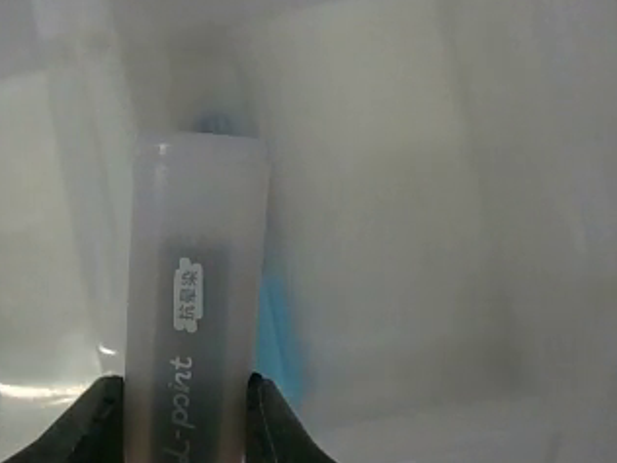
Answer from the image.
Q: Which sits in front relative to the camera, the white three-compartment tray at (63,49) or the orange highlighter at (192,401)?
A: The orange highlighter, I think.
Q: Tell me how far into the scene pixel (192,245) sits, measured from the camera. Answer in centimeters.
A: Somewhere near 12.8 cm.
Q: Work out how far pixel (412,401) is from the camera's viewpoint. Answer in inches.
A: It's about 10.2 in away.
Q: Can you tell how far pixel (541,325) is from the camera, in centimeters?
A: Depth: 23.7 cm.
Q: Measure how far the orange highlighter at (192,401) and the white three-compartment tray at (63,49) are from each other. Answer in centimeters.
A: Estimated: 11.4 cm.
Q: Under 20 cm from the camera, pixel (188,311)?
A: yep
